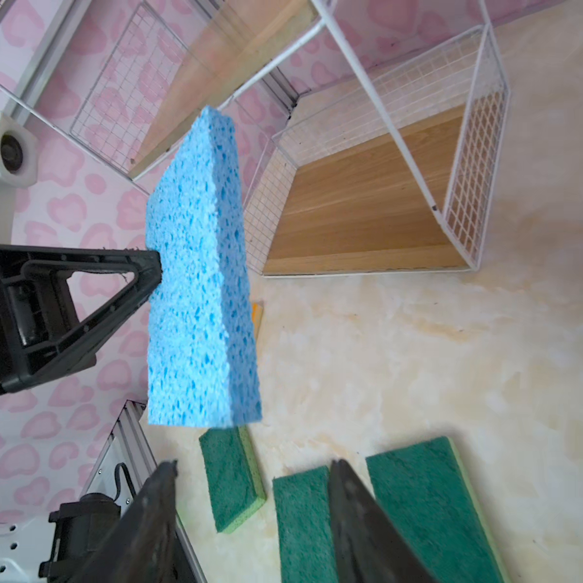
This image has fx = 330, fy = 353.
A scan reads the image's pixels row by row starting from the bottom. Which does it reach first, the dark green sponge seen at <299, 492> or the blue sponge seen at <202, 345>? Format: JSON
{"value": "the dark green sponge"}

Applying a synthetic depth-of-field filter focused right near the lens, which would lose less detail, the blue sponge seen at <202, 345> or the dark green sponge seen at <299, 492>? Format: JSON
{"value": "the blue sponge"}

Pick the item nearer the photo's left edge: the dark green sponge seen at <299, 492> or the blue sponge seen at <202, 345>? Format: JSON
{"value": "the blue sponge"}

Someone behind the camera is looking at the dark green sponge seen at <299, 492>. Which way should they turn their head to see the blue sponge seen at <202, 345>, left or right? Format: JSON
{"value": "left"}

